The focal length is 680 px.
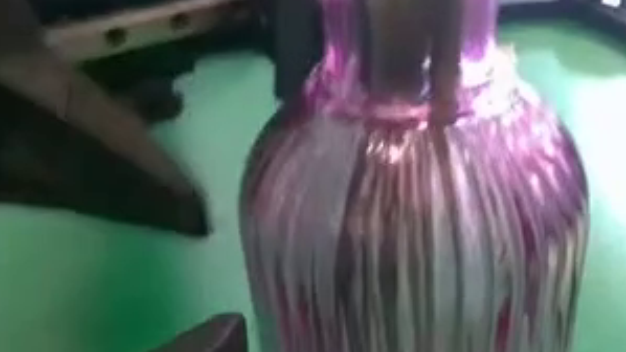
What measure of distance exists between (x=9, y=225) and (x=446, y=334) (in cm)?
25.7

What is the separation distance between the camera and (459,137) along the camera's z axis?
0.301 ft

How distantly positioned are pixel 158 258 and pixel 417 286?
0.19m

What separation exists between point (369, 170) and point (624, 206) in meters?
0.22

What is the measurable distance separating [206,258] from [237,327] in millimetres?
168

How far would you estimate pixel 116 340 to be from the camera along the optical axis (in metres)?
0.23

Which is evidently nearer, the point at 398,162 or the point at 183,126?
the point at 398,162

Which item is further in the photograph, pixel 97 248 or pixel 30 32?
pixel 97 248

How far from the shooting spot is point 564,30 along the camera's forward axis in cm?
51.0

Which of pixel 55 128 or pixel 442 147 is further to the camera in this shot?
pixel 55 128

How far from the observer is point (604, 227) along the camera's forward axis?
10.30 inches

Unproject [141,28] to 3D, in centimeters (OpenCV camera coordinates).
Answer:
(-4.8, -4.2, 20.7)

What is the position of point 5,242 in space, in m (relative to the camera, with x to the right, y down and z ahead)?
(-0.123, 0.028, 0.292)

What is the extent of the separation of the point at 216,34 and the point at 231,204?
0.09 m

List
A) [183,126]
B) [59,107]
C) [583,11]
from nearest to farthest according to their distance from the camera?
[59,107]
[183,126]
[583,11]

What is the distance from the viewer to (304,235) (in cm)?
9.5

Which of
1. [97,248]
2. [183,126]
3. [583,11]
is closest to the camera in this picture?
[97,248]

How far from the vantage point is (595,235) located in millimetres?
256

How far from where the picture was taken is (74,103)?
0.15m

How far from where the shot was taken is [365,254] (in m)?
0.09

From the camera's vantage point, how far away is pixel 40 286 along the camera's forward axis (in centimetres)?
25.9

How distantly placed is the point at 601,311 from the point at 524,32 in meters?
0.34

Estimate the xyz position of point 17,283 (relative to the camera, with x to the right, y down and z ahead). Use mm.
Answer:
(-107, 40, 262)
